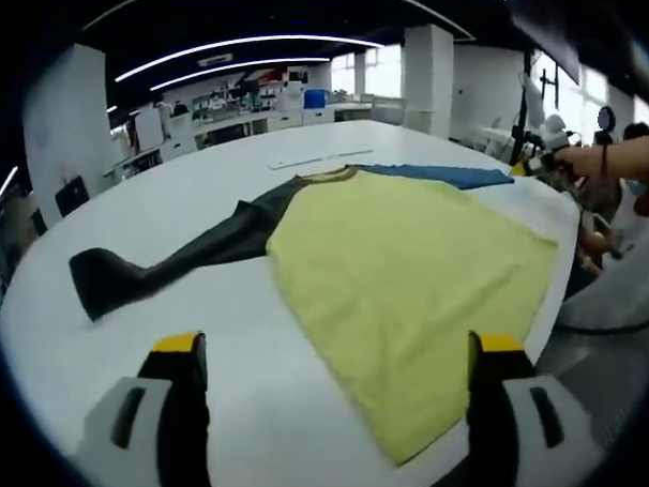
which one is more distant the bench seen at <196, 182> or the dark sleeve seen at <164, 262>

bench

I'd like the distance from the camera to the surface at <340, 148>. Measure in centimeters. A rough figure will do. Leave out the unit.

64

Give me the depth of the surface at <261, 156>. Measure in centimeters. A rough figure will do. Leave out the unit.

62

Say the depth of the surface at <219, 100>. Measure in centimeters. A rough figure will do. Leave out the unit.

445

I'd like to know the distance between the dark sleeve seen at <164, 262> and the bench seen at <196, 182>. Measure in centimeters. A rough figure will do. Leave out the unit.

35

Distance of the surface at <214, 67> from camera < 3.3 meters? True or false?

false

